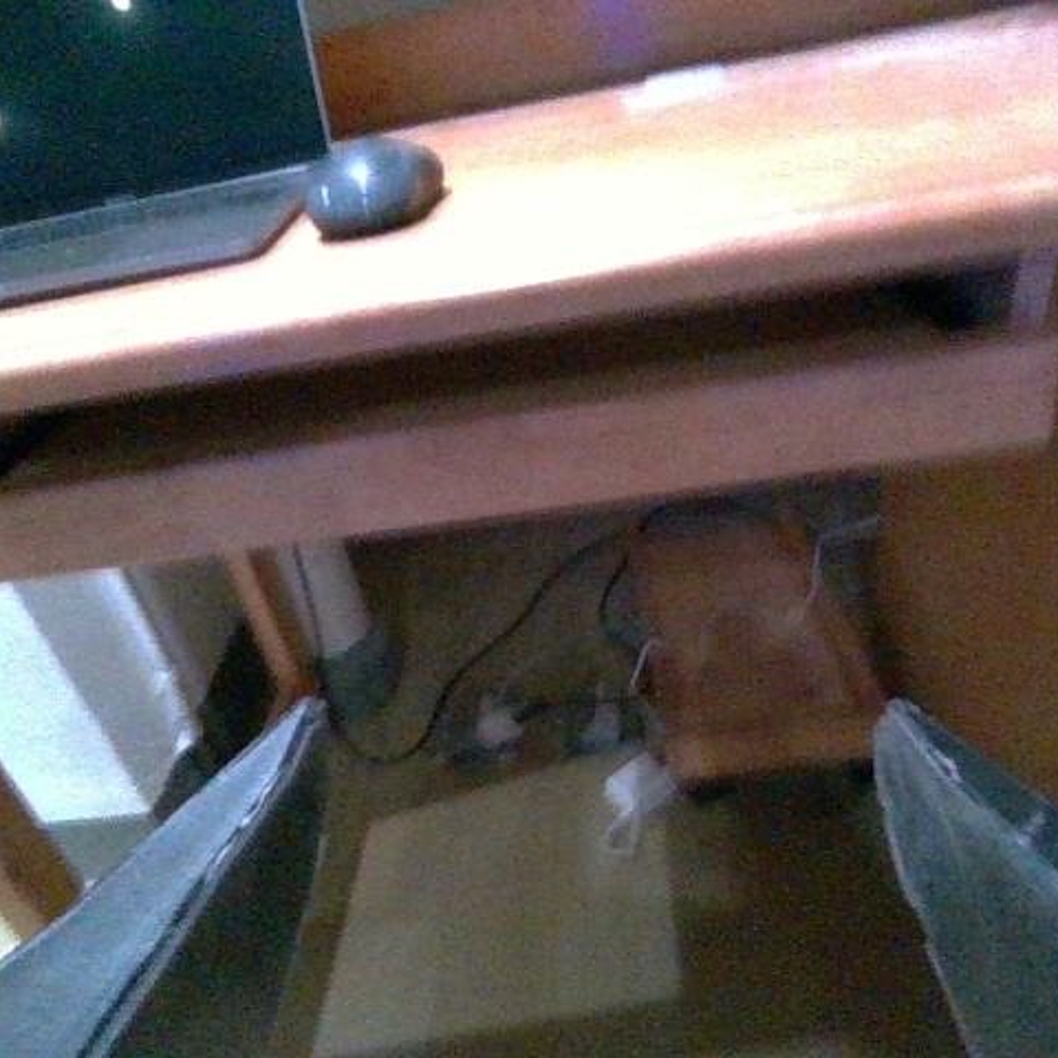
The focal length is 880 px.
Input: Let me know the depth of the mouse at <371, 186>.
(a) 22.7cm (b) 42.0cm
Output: b
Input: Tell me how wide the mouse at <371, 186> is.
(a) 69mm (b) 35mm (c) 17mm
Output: a
